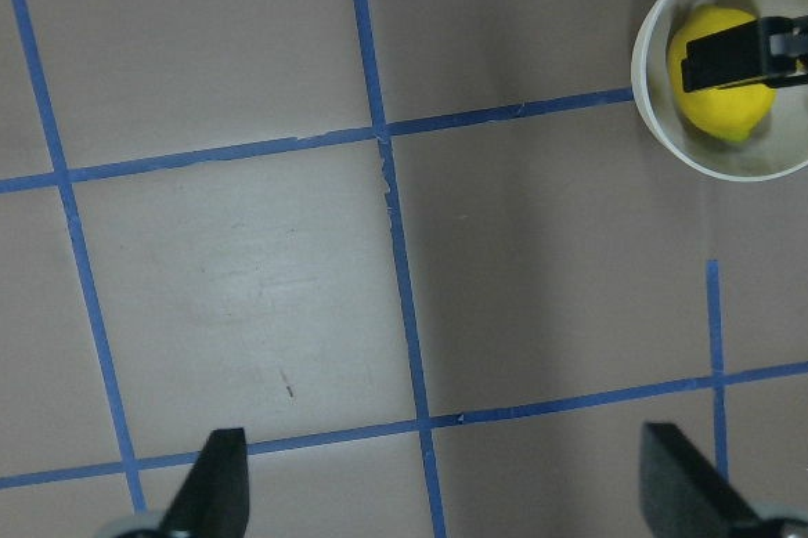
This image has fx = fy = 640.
What's the vertical misalignment between the gripper heading and the lemon @ column 722, row 112, seen in the wrist cam, in centimeters?
Up: 9.0 cm.
Before grasping the lemon @ column 722, row 112, does the gripper need to go left?
No.
How far does the hand need to go straight ahead to be even with the lemon @ column 722, row 112, in centimeters?
27.6 cm.
